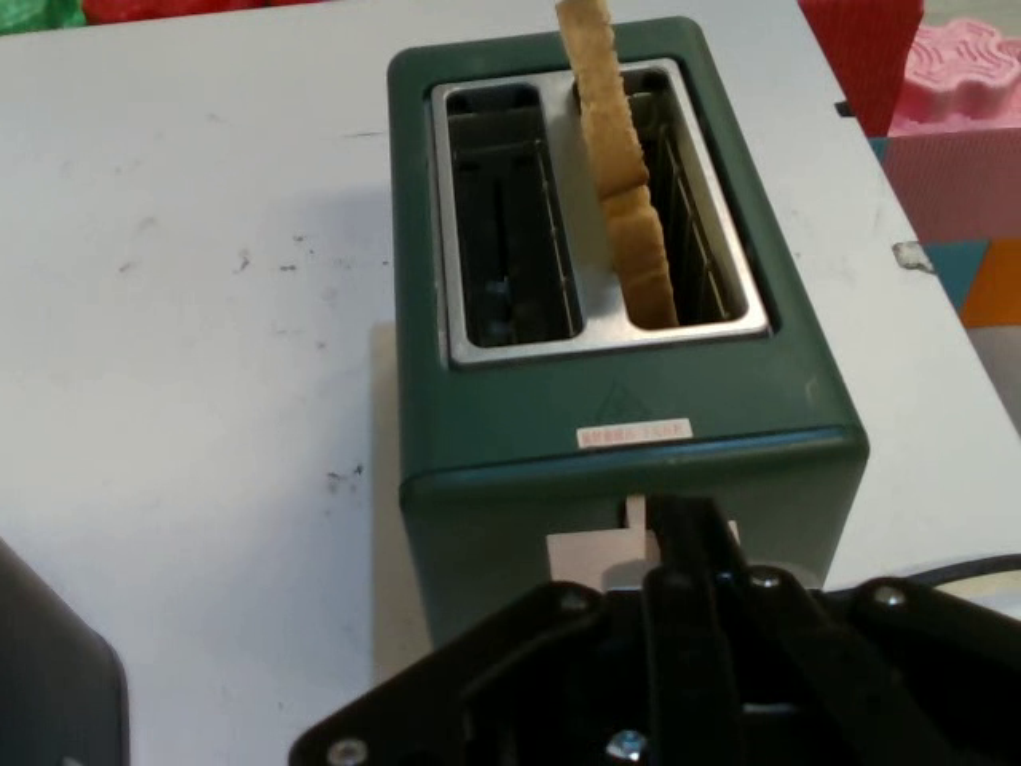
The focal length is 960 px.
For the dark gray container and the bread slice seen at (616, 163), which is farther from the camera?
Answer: The dark gray container is further.
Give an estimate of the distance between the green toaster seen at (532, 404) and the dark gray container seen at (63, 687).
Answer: Around 204 mm.
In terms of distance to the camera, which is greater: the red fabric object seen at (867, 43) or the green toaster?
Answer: The red fabric object is further away.
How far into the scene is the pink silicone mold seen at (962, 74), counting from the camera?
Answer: Close to 962 mm.
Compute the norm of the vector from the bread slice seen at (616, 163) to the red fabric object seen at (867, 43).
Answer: Around 713 mm.
